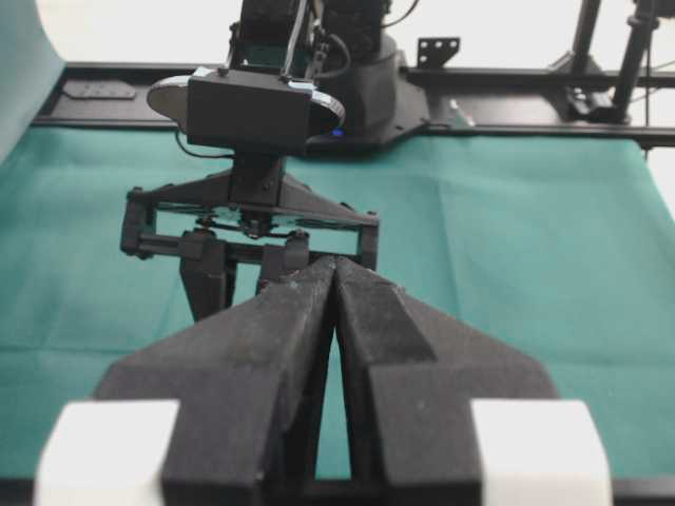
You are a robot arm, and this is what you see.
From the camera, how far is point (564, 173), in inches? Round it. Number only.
27
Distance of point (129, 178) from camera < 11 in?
no
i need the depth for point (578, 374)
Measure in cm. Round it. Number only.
47
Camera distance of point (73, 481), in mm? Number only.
49
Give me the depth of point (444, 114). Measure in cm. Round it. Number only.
77
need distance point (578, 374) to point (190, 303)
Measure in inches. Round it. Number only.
11
